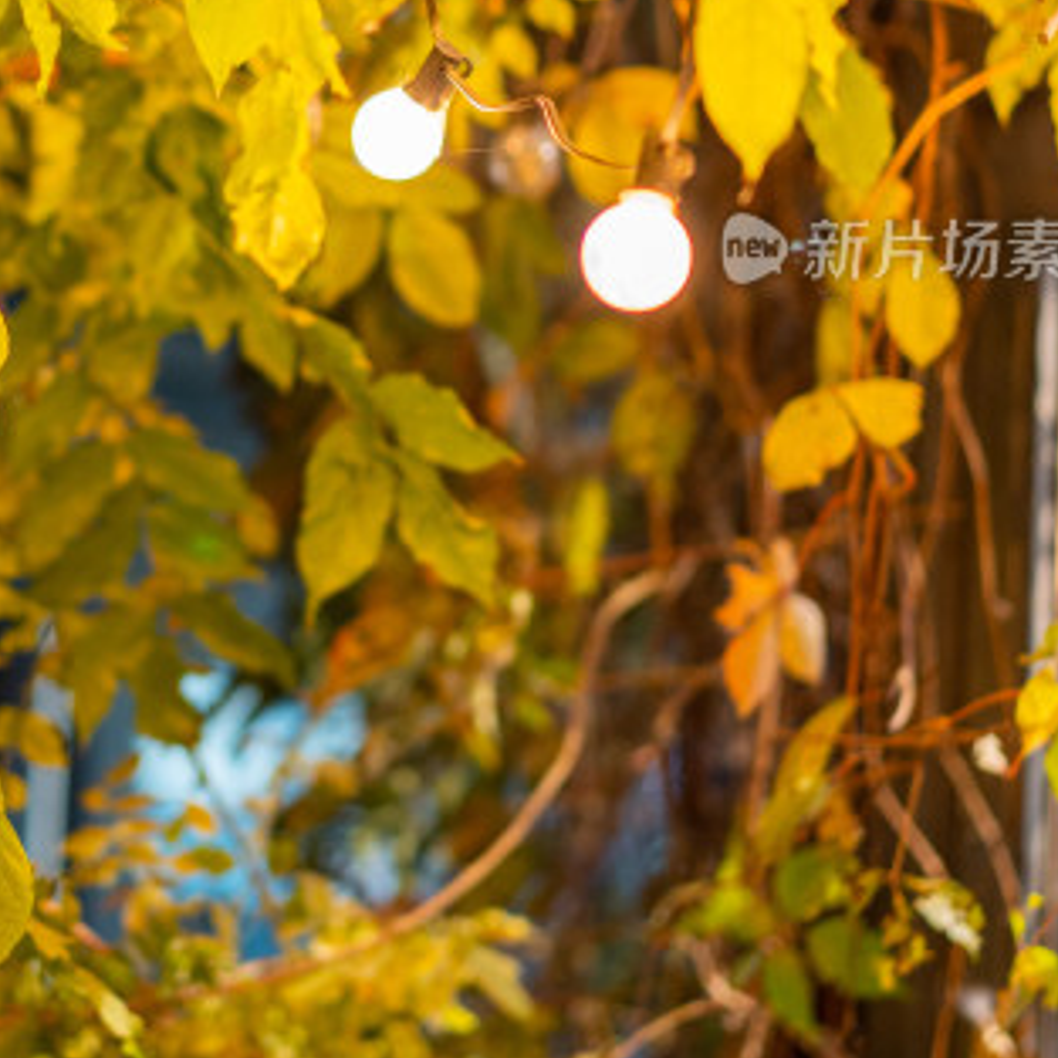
Query: Give the depth of the string light bulb at 640,234 relative to the camera. Use cm.
Result: 132 cm
